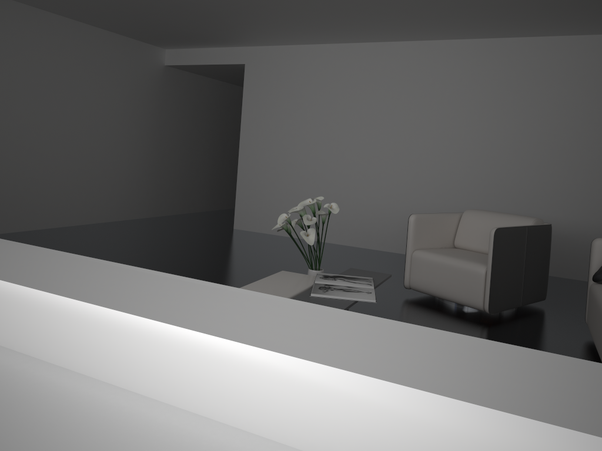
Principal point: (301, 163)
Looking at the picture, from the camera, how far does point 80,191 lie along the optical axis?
6469 millimetres

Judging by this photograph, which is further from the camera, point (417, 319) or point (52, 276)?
point (417, 319)

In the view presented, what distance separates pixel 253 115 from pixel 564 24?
3823 mm

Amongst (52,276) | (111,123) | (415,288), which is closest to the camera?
(52,276)

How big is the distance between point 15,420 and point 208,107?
8540mm

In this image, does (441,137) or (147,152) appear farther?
(147,152)

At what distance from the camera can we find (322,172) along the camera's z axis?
6.53 metres

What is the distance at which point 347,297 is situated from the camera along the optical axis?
277cm

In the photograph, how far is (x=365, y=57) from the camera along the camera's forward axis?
20.7ft

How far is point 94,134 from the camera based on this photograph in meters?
6.60

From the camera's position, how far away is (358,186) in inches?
249

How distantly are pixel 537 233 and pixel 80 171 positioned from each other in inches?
205

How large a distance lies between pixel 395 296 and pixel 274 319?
12.8ft

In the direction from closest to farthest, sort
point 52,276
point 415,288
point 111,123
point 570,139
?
point 52,276, point 415,288, point 570,139, point 111,123

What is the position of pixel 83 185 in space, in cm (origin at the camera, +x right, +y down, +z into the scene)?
(-273, 28, 650)

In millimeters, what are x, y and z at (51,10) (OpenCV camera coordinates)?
(-2803, -1722, 5814)

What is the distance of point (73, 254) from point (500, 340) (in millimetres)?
3013

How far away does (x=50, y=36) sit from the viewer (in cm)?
594

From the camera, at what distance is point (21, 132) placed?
5.69m

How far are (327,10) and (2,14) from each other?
340 centimetres

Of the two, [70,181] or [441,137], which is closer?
[441,137]

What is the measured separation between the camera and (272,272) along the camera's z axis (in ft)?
15.2

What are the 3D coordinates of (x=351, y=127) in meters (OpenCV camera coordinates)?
(0.62, -0.44, 6.38)
